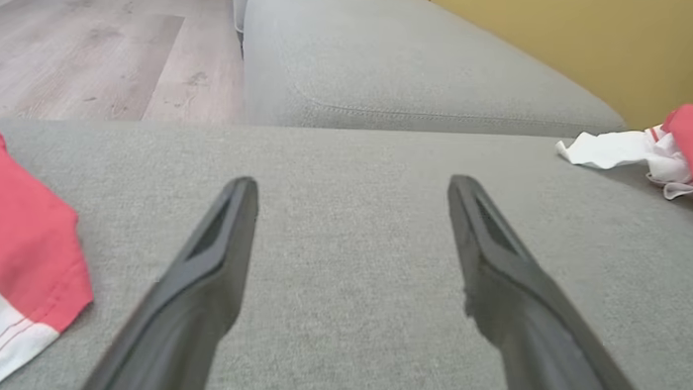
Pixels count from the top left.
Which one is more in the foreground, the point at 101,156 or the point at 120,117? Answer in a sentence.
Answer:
Between the point at 101,156 and the point at 120,117, the one closer to the camera is the point at 101,156.
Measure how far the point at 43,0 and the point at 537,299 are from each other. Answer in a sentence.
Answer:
The distance separating the point at 43,0 and the point at 537,299 is roughly 8.3 feet.
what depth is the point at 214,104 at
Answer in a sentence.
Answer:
Looking through the camera, the point at 214,104 is about 4.5 feet away.
